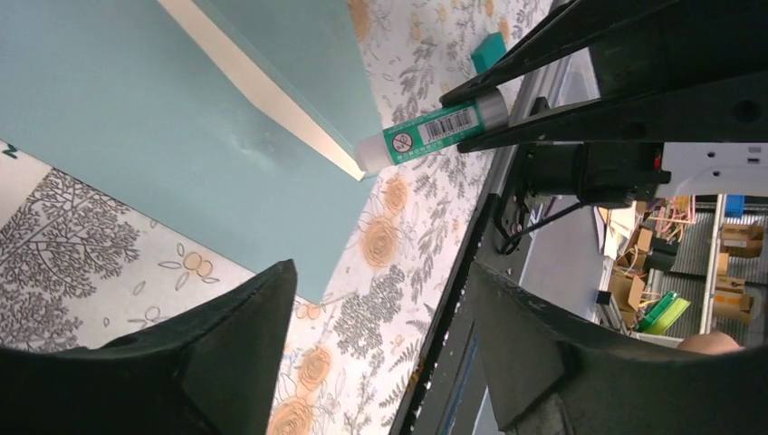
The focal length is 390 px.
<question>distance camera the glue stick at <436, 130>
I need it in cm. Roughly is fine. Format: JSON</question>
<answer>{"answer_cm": 19}</answer>
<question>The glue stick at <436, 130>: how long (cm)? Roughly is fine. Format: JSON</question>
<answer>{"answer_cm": 8}</answer>
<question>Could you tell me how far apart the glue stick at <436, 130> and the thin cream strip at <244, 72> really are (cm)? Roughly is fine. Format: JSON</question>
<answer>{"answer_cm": 12}</answer>
